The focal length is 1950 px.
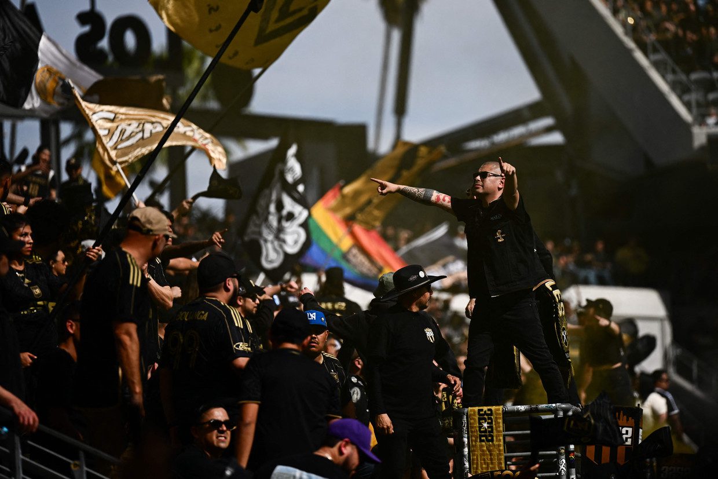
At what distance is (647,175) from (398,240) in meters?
16.2

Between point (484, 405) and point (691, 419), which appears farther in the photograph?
point (691, 419)

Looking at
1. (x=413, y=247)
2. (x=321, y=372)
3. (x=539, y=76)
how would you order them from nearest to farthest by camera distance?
(x=321, y=372), (x=413, y=247), (x=539, y=76)

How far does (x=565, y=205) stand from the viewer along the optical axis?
65.6m

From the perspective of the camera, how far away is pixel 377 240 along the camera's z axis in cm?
3881

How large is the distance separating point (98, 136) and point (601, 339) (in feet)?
18.7

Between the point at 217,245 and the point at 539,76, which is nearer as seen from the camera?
the point at 217,245

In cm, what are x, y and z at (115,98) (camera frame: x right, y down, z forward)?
(-307, -177, 2453)

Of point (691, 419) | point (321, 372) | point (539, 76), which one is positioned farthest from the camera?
point (539, 76)

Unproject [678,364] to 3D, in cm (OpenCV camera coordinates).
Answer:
(734, 286, 4466)

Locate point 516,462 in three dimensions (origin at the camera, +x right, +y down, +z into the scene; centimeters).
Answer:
(113, 160, 1397)

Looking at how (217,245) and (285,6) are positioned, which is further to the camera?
(285,6)

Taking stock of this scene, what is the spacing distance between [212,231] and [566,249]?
1422 cm

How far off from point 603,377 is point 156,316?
7632 mm

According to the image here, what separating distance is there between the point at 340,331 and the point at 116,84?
31.3 ft

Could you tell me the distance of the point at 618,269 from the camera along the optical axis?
53.2 m

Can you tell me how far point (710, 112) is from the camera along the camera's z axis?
48250 millimetres

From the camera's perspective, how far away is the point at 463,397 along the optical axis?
14.6 m

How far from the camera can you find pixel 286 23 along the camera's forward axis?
19.9m

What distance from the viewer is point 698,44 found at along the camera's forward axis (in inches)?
1973

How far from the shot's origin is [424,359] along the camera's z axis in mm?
14852

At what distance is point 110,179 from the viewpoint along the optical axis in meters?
22.8

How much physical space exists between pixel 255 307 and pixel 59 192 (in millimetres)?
6088
